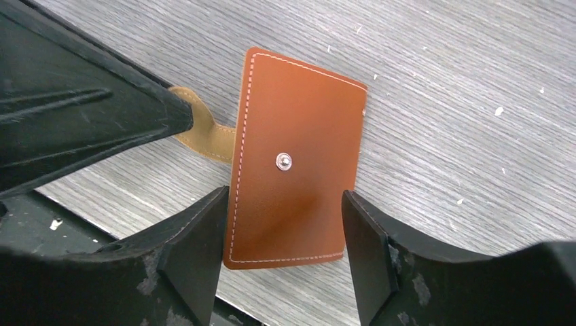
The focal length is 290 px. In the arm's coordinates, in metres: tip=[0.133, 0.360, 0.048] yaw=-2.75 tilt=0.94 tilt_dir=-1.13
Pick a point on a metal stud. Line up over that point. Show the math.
Metal stud: at (282, 159)
Where the gripper would land: (283, 197)
Error right in the picture ≈ 0.000 m
Error up in the picture ≈ 0.018 m
Picture right, in the arm's axes = (cos(yaw), sin(yaw)) = (cos(-2.75), sin(-2.75)) = (-0.924, -0.382)
Picture up, in the arm's axes = (-sin(yaw), cos(yaw)) = (0.382, -0.924)
Move = error right * picture right + error up * picture up = 0.000 * (-0.924, -0.382) + 0.018 * (0.382, -0.924) = (0.007, -0.017) m
Target = tip + move = (0.133, 0.360) + (0.007, -0.017) = (0.140, 0.343) m
Length of the move = sqrt(0.007^2 + (-0.017)^2) = 0.018 m
Lined up before the move (within 0.02 m)? 0.018 < 0.02, so yes
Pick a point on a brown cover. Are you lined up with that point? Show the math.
Brown cover: at (301, 119)
Where the gripper would land: (283, 197)
Error right in the picture ≈ 0.009 m
Error up in the picture ≈ 0.040 m
Picture right, in the arm's axes = (cos(yaw), sin(yaw)) = (cos(-2.75), sin(-2.75)) = (-0.924, -0.382)
Picture up, in the arm's axes = (-sin(yaw), cos(yaw)) = (0.382, -0.924)
Move = error right * picture right + error up * picture up = 0.009 * (-0.924, -0.382) + 0.040 * (0.382, -0.924) = (0.007, -0.040) m
Target = tip + move = (0.133, 0.360) + (0.007, -0.040) = (0.140, 0.320) m
Length of the move = sqrt(0.007^2 + (-0.040)^2) = 0.041 m
Lined up (within 0.02 m)? 0.041 >= 0.02, so no
